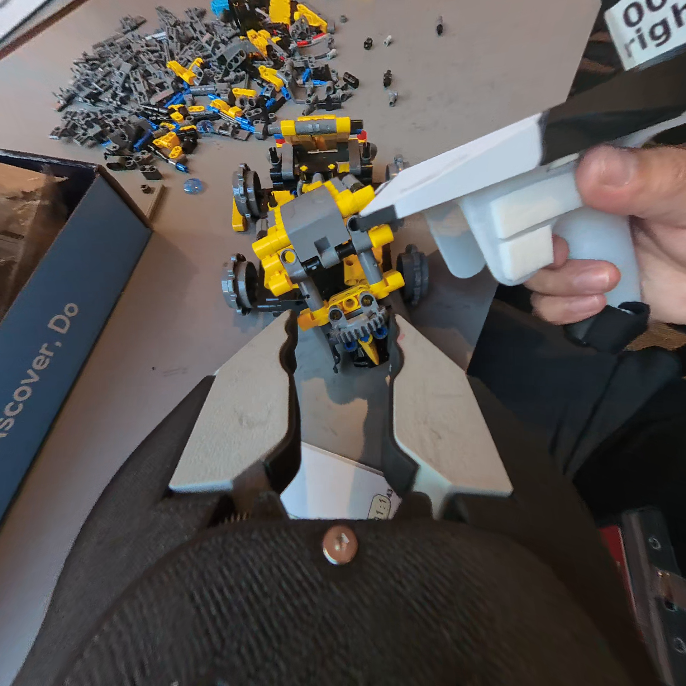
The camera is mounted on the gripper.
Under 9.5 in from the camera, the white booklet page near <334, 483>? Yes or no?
yes
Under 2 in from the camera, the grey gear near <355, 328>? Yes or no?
no
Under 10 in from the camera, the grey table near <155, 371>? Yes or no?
yes
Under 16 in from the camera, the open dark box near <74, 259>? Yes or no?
yes
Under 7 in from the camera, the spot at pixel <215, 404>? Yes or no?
yes
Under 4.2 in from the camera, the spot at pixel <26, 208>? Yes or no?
no
